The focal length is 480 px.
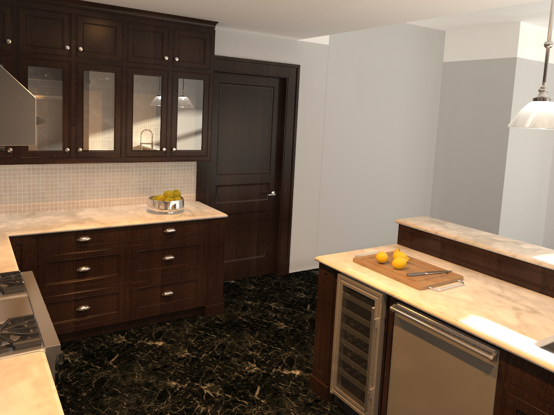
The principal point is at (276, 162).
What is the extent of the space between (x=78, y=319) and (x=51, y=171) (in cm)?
121

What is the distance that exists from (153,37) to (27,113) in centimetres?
250

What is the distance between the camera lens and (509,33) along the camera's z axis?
5.64 m

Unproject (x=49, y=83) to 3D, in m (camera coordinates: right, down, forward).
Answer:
(-1.71, -0.59, 3.59)

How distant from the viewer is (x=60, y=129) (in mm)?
3673

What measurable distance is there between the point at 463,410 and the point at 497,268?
92cm

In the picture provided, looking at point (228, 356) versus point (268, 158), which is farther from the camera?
point (268, 158)

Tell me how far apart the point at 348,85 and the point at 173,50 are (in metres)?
2.28

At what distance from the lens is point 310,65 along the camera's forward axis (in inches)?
207

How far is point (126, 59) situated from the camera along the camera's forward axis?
387 cm

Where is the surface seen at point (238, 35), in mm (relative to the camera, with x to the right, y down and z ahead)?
(-383, -1259, 4730)

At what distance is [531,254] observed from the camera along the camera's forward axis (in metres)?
2.72

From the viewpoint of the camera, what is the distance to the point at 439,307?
236cm

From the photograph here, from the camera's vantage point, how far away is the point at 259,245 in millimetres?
5280

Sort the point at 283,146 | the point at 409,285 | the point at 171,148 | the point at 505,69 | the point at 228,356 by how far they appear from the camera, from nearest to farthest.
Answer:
the point at 409,285
the point at 228,356
the point at 171,148
the point at 283,146
the point at 505,69

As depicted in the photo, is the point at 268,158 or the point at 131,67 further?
the point at 268,158

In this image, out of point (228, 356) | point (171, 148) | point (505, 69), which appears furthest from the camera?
point (505, 69)

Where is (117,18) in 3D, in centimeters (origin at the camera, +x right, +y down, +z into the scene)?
(-127, -115, 380)

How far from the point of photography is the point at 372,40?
5695mm

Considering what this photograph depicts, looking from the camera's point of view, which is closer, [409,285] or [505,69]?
[409,285]

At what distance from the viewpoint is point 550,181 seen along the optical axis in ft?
20.7

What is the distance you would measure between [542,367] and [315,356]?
1577 mm

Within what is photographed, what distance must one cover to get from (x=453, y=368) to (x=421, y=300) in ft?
1.12
